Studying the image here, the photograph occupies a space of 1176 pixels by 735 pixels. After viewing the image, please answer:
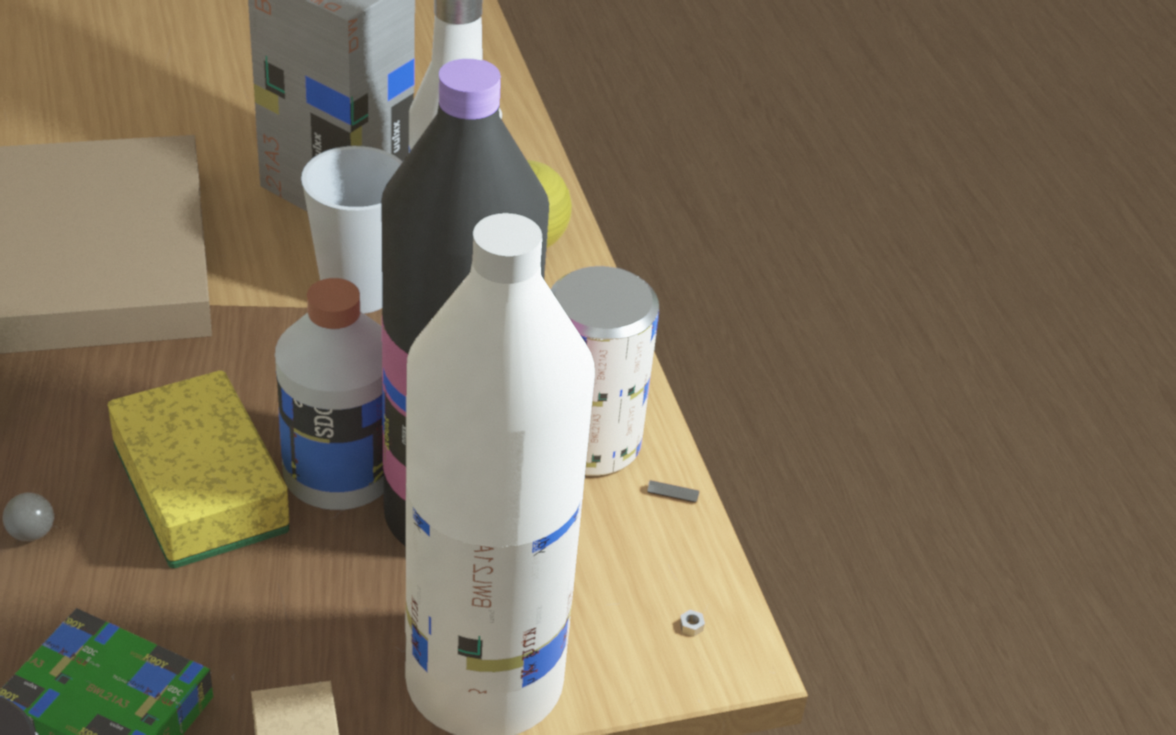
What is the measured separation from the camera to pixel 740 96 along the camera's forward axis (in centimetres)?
287.9

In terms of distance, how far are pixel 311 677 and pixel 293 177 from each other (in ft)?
1.415

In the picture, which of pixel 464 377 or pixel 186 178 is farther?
pixel 186 178

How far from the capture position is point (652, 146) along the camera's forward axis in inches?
108.57

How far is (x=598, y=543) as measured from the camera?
1.064m

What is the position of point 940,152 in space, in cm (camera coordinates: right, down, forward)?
(56.0, -34.1, 280.1)

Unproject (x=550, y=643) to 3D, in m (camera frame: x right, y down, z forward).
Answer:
(-0.019, 0.144, 0.922)

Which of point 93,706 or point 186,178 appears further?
point 186,178

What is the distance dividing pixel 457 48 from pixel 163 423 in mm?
292

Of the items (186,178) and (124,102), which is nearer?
(186,178)

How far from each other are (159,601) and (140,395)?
13.8 cm

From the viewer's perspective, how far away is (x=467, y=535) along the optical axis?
0.845 meters

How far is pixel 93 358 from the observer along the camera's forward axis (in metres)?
1.151

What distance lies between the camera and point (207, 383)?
1.086 meters

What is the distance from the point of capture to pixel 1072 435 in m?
2.335

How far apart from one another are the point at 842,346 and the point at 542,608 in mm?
1593

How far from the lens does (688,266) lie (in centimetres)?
254.1

